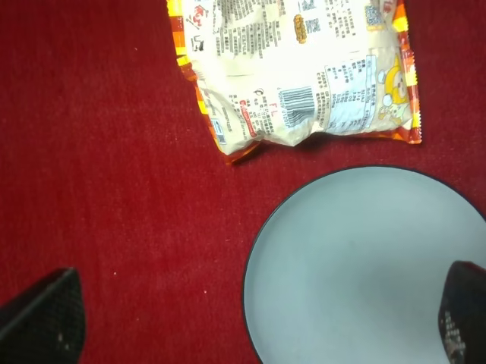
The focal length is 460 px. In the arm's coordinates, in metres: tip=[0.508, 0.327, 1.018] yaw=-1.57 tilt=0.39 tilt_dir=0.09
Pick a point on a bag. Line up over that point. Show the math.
Bag: at (304, 68)
Where the gripper would land: (262, 214)
Gap right in the image ≈ 0.033 m
Gap up in the image ≈ 0.115 m
Image right, in the arm's axes = (cos(yaw), sin(yaw)) = (cos(-1.57), sin(-1.57)) = (0.001, -1.000)
Image up, in the arm's axes = (-sin(yaw), cos(yaw)) = (1.000, 0.001)
Move = gap right × image right + gap up × image up = 0.033 × (0.001, -1.000) + 0.115 × (1.000, 0.001) = (0.115, -0.033) m
Target = tip + move = (0.508, 0.327) + (0.115, -0.033) = (0.623, 0.294) m
Length of the move = √(0.115² + (-0.033)²) = 0.120 m
Lined up to begin with (within 0.02 m)? 0.120 ≥ 0.02, so no
